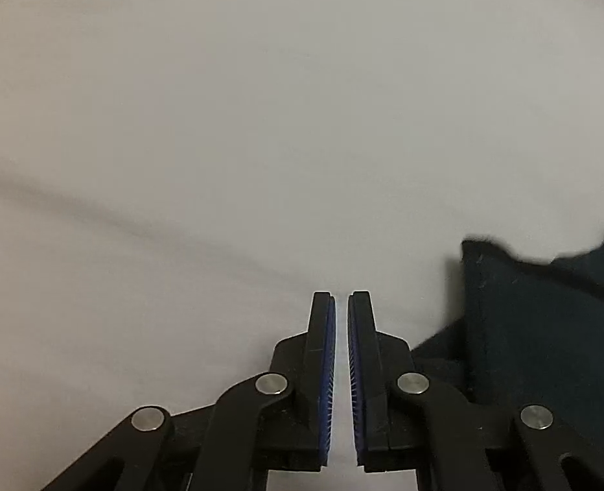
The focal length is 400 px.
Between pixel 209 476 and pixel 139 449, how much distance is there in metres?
0.015

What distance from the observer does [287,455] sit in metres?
0.072

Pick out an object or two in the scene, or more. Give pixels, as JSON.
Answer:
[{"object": "white bed sheet", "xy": [222, 108]}]

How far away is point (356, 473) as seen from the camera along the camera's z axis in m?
0.139

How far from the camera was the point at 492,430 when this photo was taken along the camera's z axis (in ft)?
0.223

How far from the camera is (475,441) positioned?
62mm

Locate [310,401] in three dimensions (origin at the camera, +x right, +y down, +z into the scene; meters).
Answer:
(0.001, 0.034, 0.081)

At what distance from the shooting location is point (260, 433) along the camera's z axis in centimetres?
7.3

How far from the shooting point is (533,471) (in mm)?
55

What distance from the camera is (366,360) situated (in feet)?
0.299

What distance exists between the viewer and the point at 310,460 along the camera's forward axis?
73 mm

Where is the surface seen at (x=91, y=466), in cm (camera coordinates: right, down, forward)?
(-4.0, 4.2, 5.8)
